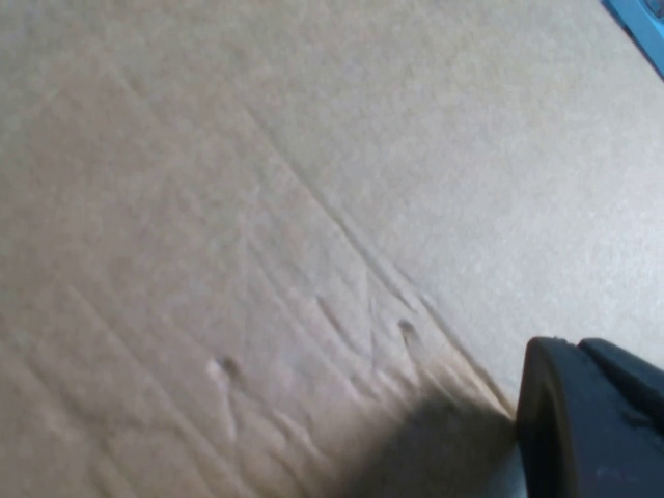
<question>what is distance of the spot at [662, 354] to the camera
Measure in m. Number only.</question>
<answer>0.149</answer>
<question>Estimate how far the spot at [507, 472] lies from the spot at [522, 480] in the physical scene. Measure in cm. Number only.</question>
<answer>0.4</answer>
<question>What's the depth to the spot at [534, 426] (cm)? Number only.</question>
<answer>10.1</answer>
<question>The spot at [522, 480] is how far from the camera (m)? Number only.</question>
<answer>0.109</answer>
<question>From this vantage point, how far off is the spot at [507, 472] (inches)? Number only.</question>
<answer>4.4</answer>
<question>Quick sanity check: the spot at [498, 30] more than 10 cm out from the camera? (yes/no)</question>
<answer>Yes.</answer>
